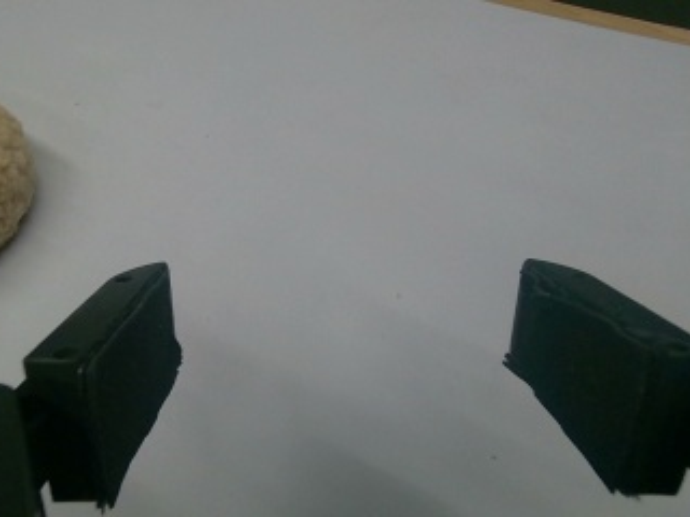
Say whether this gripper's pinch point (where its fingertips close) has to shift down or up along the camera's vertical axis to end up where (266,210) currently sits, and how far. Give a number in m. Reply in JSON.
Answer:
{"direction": "up", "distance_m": 0.027}

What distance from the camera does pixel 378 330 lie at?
0.162 meters

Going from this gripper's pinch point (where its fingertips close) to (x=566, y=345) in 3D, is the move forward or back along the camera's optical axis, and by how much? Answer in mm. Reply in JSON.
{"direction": "back", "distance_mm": 31}

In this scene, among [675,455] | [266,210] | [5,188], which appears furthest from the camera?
[266,210]

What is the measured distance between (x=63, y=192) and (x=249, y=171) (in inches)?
3.09

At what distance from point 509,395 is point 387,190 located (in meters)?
0.100

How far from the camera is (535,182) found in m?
0.229

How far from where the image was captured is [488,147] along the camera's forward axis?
0.243 meters

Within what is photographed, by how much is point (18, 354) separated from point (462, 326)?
5.76 inches

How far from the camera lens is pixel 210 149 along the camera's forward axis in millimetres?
216

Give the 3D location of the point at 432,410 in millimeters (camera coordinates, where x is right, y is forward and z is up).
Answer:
(26, 145, -46)

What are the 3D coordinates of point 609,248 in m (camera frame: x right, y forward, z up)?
(0.109, 0.204, 0.004)

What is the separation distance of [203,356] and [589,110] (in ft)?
0.839

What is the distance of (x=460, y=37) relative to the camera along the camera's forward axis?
1.085ft

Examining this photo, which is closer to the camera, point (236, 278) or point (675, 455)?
point (675, 455)

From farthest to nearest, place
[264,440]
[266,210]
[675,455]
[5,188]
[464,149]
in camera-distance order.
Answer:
[464,149] → [266,210] → [5,188] → [264,440] → [675,455]

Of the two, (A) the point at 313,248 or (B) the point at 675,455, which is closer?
(B) the point at 675,455

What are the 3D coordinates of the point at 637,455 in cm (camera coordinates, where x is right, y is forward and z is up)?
(4.1, 7.0, -2.8)

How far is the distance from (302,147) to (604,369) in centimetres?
17.7

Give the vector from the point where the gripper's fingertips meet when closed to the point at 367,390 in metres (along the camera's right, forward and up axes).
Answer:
(0.008, 0.034, -0.035)

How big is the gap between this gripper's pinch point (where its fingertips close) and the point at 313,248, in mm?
72

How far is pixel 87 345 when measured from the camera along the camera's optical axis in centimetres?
6.3

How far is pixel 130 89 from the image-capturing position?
0.243 meters

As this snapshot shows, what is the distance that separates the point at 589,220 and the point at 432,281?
8.6 cm

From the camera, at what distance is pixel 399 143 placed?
0.237 metres

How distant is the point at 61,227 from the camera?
17.3cm

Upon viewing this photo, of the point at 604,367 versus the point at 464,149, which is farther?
the point at 464,149
